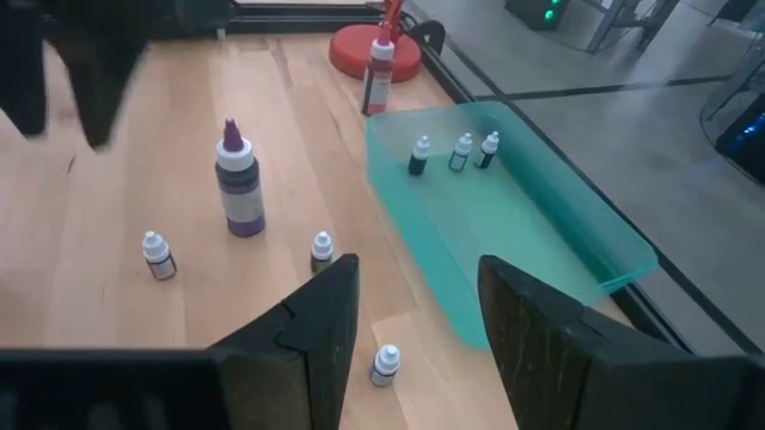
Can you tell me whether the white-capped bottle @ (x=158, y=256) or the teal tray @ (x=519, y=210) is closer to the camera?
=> Of the white-capped bottle @ (x=158, y=256) and the teal tray @ (x=519, y=210), nearest the camera position is the white-capped bottle.
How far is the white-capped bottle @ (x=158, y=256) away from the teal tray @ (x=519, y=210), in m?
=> The white-capped bottle @ (x=158, y=256) and the teal tray @ (x=519, y=210) sit about 0.365 m from each other.
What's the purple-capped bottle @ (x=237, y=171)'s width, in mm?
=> The estimated width of the purple-capped bottle @ (x=237, y=171) is 32 mm.
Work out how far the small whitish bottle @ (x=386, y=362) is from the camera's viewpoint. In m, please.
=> In this image, the depth of the small whitish bottle @ (x=386, y=362) is roughly 0.275 m.
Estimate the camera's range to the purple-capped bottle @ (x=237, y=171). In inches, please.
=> Measured from the camera, the purple-capped bottle @ (x=237, y=171) is 12.2 in away.
